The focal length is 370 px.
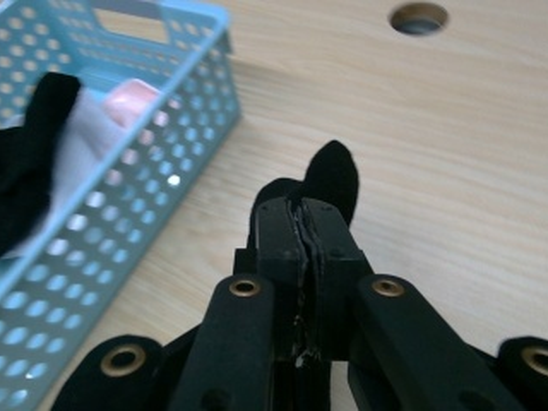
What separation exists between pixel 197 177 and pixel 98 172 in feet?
0.324

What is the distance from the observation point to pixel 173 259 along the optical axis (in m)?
0.247

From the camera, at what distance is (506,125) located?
0.859 feet

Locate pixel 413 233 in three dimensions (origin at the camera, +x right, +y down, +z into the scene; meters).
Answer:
(0.086, 0.017, 0.232)

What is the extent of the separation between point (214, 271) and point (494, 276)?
164 millimetres

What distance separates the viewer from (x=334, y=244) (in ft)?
0.277

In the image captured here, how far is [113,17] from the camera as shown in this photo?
1.290 feet

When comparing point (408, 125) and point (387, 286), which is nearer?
point (387, 286)

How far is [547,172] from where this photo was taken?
24.0 centimetres

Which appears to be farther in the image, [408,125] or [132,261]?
[408,125]

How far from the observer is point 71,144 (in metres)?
0.247

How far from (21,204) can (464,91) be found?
0.321m

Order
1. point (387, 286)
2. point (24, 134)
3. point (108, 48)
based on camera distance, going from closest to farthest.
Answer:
point (387, 286)
point (24, 134)
point (108, 48)

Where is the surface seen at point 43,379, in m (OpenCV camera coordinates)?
(-0.131, 0.099, 0.205)

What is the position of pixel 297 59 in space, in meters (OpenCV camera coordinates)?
(0.020, -0.129, 0.329)

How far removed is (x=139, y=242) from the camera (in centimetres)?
24.0

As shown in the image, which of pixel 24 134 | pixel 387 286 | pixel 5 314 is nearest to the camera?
pixel 387 286

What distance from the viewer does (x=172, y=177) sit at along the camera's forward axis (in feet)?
0.812

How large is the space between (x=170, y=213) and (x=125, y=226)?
43 millimetres

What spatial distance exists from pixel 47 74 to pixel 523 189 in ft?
1.058

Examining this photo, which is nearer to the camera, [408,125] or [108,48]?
[408,125]

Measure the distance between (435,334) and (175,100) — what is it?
202 mm

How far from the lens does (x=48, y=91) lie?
9.55 inches
